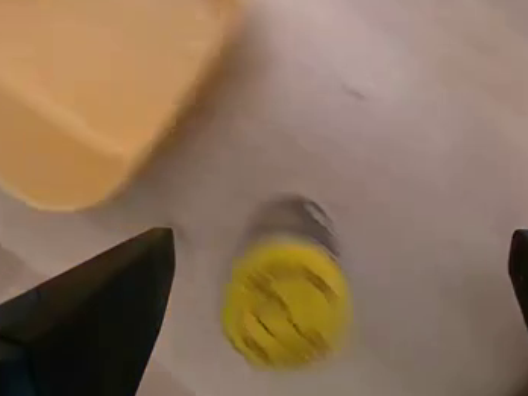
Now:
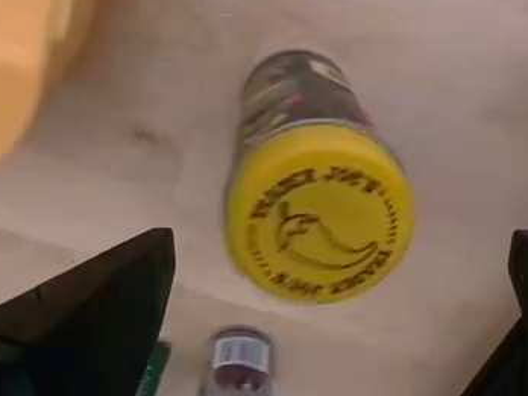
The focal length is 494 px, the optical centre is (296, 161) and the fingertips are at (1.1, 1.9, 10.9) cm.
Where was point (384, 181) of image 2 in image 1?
[334, 286]
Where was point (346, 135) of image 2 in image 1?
[318, 250]
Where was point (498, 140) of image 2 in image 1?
[443, 314]
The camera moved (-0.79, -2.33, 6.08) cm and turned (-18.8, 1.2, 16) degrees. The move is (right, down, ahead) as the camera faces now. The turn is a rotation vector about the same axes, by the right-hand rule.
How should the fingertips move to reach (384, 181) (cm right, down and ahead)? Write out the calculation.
Match in image 1: (334, 286)
Lens distortion: small
With the camera's turn undone = (334, 286) rotated by (18.8, -1.2, -16) degrees = (333, 110)
Shift in y = 110 - 181 = -71 px
Pixels from centre = 110 - 161 = -51 px
Depth = (focal length * move down - pixels from centre * move ahead) / shift = (494 * (-2.33) - (-51) * 6.08) / (-71) = (-1151.02 - (-310.08)) / (-71) = -840.94 / (-71) = 11.8 cm
Right of the camera = (x - centre x) * depth / focal length = (384 - 296) * 11.8 / 494 = 2.1 cm
Down from the camera = (y - centre y) * depth / focal length = (181 - 161) * 11.8 / 494 = 0.5 cm
From the fingertips = (right, down, depth) - fingertips = (2.1, 0.5, 11.8) - (1.1, 1.9, 10.9) = (1.0, -1.4, 0.9) cm
Would closing now pinch that exact spot? maybe
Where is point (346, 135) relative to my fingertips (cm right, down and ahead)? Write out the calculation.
Match in image 1: (318, 250)
Lens distortion: small
With the camera's turn undone = (318, 250) rotated by (18.8, -1.2, -16) degrees = (309, 80)
Shift in y = 80 - 135 = -55 px
Pixels from centre = 80 - 161 = -81 px
Depth = (focal length * move down - pixels from centre * move ahead) / shift = (494 * (-2.33) - (-81) * 6.08) / (-55) = (-1151.02 - (-492.48)) / (-55) = -658.54 / (-55) = 12.0 cm
Right of the camera = (x - centre x) * depth / focal length = (346 - 296) * 12.0 / 494 = 1.2 cm
Down from the camera = (y - centre y) * depth / focal length = (135 - 161) * 12.0 / 494 = -0.6 cm
From the fingertips = (right, down, depth) - fingertips = (1.2, -0.6, 12.0) - (1.1, 1.9, 10.9) = (0.1, -2.5, 1.1) cm
Would closing now pinch that exact spot? no
